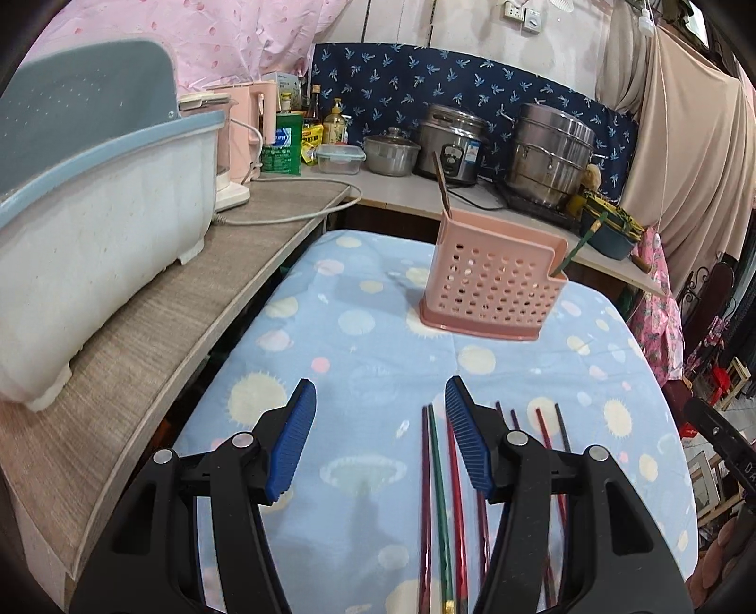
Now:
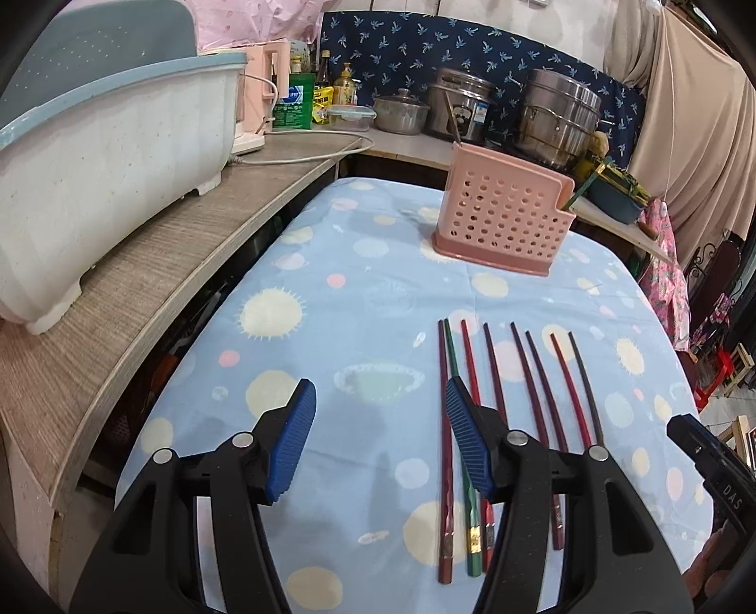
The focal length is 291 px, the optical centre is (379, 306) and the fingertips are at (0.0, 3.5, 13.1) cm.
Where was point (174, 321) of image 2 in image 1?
[162, 420]
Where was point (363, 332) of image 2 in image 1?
[347, 422]
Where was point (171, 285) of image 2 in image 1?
[157, 382]
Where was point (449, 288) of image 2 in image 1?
[434, 368]
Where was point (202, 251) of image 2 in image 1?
[185, 343]
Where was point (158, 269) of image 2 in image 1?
[144, 360]
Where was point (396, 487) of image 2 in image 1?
[379, 568]
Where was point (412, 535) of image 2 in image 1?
[393, 606]
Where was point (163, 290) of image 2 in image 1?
[150, 387]
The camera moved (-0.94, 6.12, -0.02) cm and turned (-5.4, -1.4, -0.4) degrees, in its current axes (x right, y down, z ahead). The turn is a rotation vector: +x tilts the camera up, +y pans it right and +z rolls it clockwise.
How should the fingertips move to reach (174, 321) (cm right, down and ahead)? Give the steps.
In image 1: (162, 420)
Lens distortion: too large to triangulate
Depth by eye ≈ 19.8 cm
Right of the camera ≈ -17.1 cm
Down from the camera ≈ 1.2 cm
From the fingertips = (right, down, depth) - fingertips = (-17.1, 1.2, 19.8) - (0.0, 3.5, 13.1) = (-17.1, -2.3, 6.7) cm
Is that point where the fingertips would close? no
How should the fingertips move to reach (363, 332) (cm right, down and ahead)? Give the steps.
In image 1: (347, 422)
Lens distortion: too large to triangulate
Depth by eye ≈ 26.9 cm
Right of the camera = (x - centre x) * depth / focal length = (363 - 379) * 26.9 / 291 = -1.5 cm
Down from the camera = (y - centre y) * depth / focal length = (332 - 306) * 26.9 / 291 = 2.4 cm
From the fingertips = (right, down, depth) - fingertips = (-1.5, 2.4, 26.9) - (0.0, 3.5, 13.1) = (-1.5, -1.1, 13.8) cm
Is that point where the fingertips would close? no
